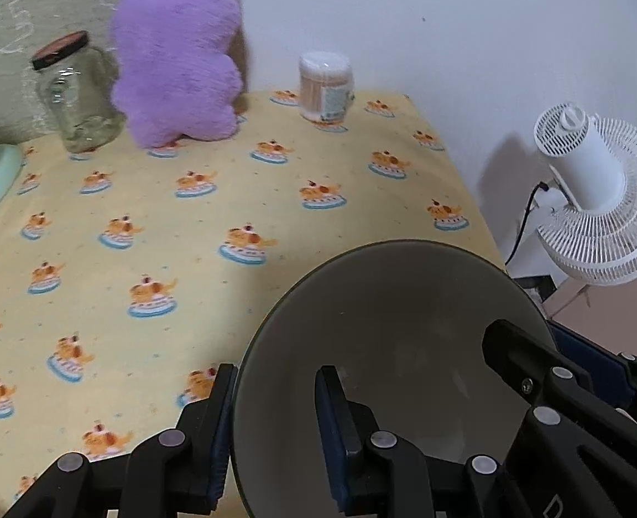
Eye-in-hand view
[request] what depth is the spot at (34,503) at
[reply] 0.036 m
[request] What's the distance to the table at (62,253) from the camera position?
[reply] 0.242 m
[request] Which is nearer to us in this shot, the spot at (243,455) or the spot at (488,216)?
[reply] the spot at (243,455)
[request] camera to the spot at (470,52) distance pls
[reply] 0.387 m
